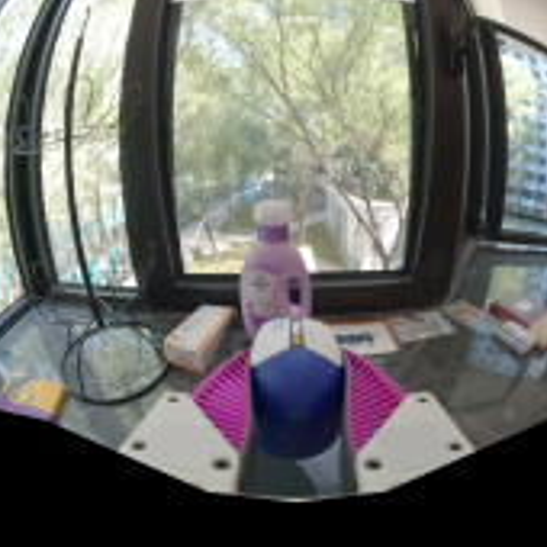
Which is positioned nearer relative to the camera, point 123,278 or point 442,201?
point 442,201

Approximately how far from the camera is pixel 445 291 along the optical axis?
610 mm

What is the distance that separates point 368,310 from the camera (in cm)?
62.4

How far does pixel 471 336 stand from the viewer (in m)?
0.493

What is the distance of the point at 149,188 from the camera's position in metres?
0.518

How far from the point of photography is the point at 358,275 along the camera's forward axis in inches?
24.45

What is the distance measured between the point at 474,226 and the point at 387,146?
85.4 centimetres

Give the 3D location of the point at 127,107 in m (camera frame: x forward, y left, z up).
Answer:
(0.444, 0.311, 0.327)

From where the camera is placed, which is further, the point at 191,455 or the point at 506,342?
the point at 506,342

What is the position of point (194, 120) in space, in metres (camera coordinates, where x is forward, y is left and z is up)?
(0.524, 0.176, 0.322)

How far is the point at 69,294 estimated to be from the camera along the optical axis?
2.190 ft

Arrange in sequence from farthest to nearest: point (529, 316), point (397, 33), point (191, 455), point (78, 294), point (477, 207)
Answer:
point (477, 207) > point (78, 294) > point (529, 316) > point (397, 33) > point (191, 455)

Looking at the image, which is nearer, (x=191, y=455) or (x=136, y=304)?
(x=191, y=455)

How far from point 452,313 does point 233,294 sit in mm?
521

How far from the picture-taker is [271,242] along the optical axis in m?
0.457

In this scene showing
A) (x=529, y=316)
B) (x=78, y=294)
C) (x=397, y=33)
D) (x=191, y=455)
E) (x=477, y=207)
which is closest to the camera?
(x=191, y=455)

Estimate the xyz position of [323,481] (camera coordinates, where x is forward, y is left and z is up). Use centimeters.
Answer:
(27.1, -5.4, -26.0)

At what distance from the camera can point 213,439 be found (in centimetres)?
7.9

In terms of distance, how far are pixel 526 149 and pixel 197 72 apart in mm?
1425

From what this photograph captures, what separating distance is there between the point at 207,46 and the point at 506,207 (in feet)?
4.480

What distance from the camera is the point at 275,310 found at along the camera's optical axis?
1.637ft

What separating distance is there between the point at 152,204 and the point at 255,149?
0.244 metres

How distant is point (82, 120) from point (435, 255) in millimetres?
921
